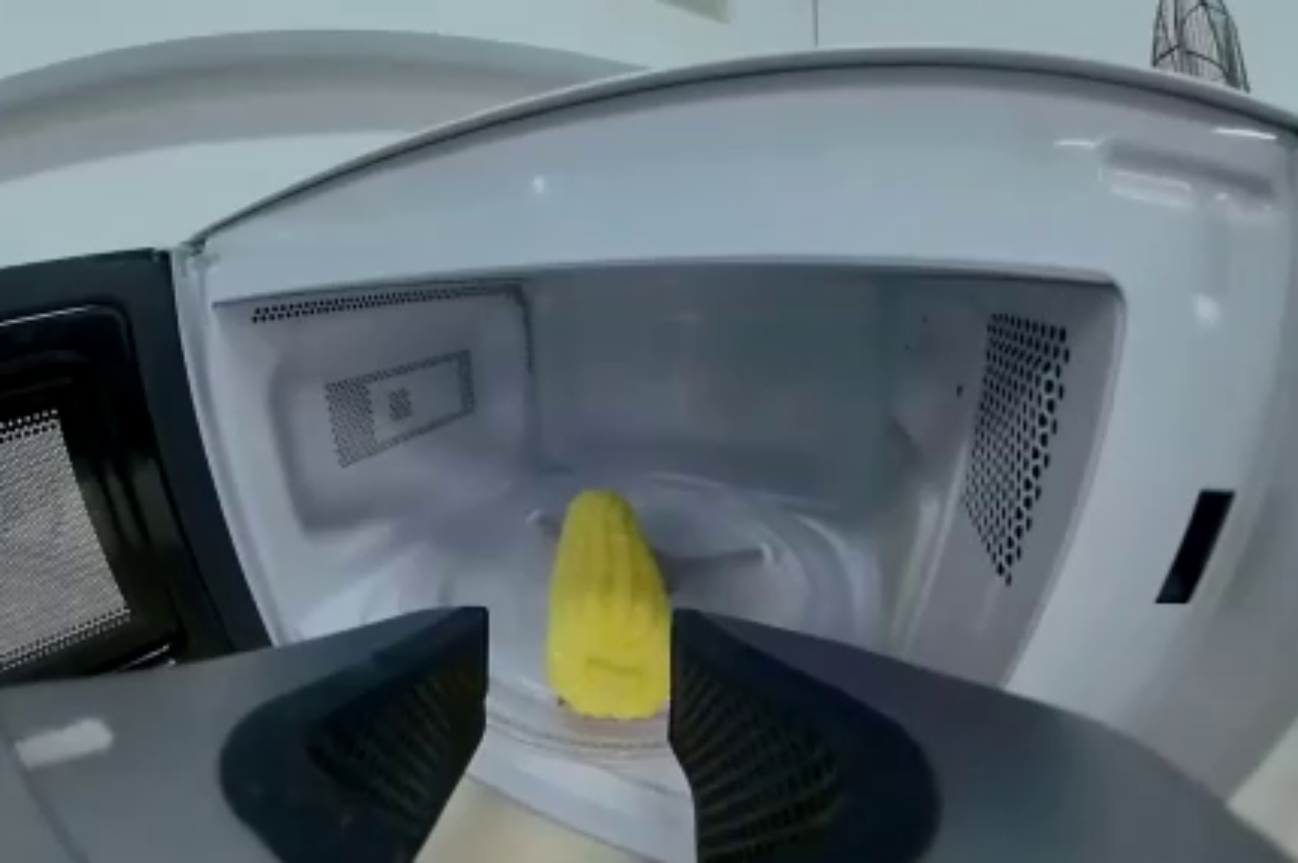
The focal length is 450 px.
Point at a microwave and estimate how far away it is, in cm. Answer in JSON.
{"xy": [674, 182], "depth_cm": 7.4}
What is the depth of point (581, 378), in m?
0.41
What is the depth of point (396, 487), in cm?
30.9
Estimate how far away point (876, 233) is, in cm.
6.2
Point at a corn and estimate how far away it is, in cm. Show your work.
Pixel: (605, 598)
Edge pixels: (547, 605), (668, 605)
Size in the image = 668 − 547 = 121 px
Real size ≈ 4.6 cm
Depth = focal length × real size / size in the image = 450 × 4.6 / 121 = 17.1 cm
